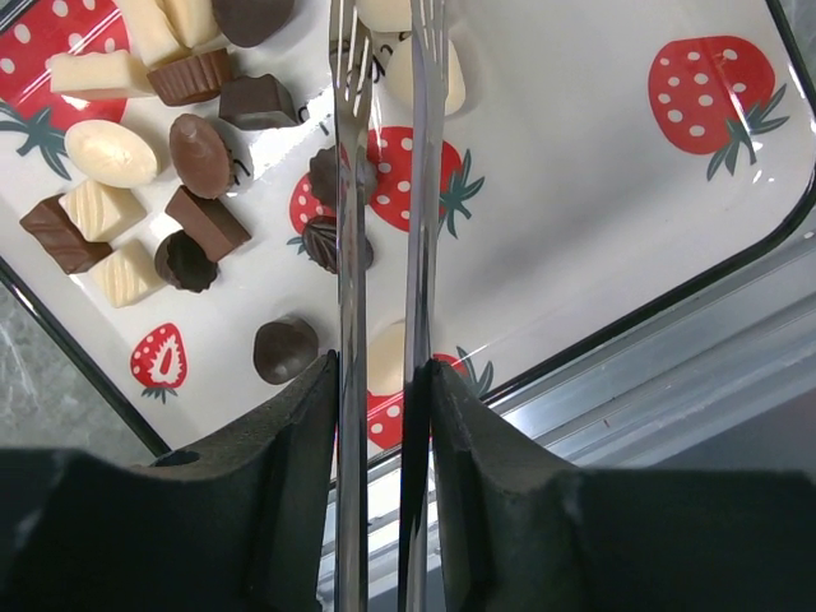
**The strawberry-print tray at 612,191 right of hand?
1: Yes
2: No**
1

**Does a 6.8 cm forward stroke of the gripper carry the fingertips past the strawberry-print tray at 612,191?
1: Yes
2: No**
2

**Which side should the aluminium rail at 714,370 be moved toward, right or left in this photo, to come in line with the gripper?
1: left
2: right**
1

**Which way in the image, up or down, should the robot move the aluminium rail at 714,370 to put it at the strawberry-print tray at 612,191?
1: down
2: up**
2

